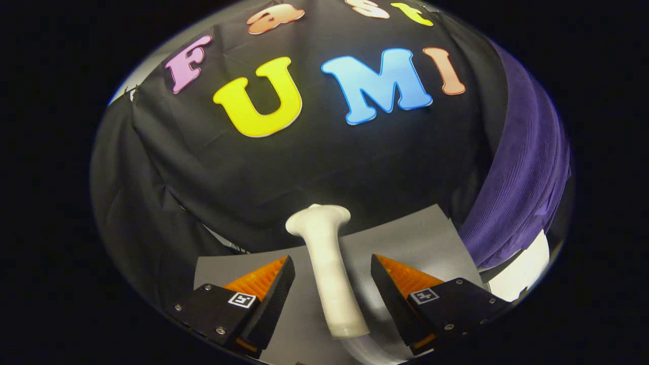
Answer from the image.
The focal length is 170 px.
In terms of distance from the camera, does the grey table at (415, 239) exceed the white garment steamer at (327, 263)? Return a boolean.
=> true
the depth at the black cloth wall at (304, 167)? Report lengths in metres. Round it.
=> 0.66 m
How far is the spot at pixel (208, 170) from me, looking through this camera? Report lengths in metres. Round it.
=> 0.54 m
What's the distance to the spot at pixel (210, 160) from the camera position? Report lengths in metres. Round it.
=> 0.53 m
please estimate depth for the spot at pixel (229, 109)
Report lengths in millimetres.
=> 460 mm
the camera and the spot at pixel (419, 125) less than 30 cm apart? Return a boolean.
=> false
